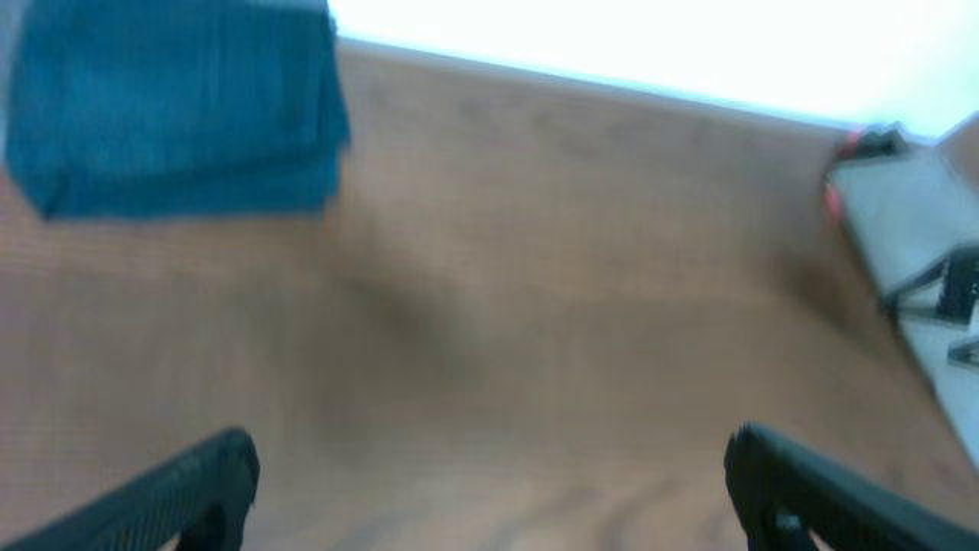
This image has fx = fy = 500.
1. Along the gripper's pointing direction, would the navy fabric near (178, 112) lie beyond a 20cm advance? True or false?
true
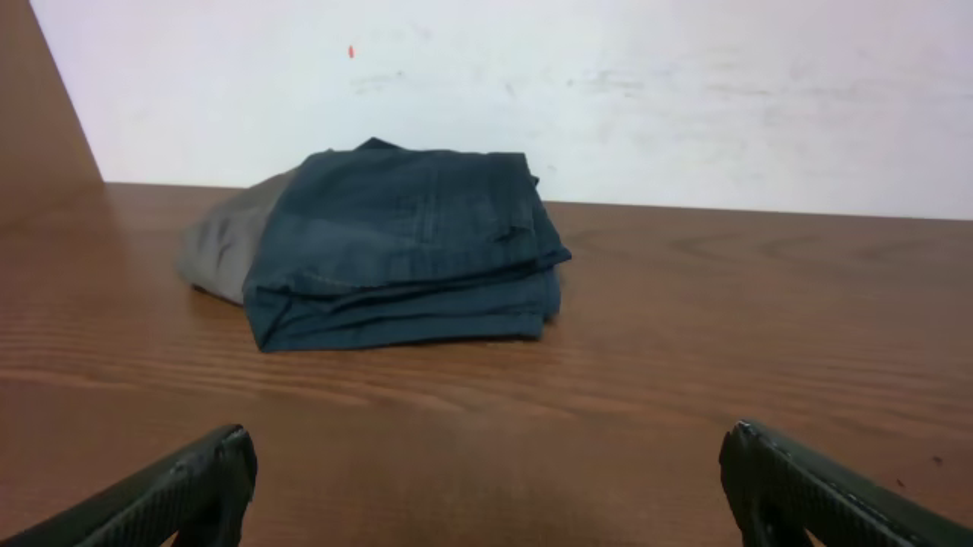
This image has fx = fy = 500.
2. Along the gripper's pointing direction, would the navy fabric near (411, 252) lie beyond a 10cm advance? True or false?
true
